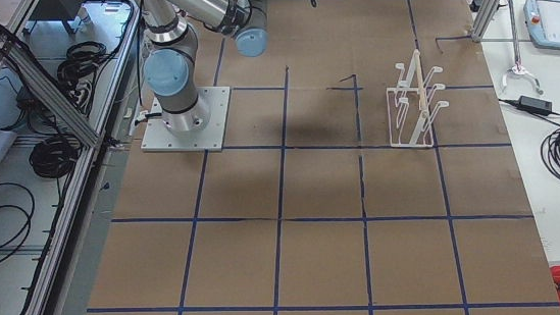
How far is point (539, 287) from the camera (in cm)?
95.8
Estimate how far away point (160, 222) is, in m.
1.06
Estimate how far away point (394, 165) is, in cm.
114.3
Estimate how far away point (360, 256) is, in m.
1.00
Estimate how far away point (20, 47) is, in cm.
147.9
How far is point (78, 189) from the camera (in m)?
1.85
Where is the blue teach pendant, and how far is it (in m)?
(553, 23), 1.513 m
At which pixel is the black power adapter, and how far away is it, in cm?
(524, 101), 133.3 cm
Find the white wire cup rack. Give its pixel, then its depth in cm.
(415, 124), 107.4 cm
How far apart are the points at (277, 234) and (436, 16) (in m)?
1.05
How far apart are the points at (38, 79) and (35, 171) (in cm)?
54.6
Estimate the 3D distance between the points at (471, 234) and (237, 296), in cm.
64.5
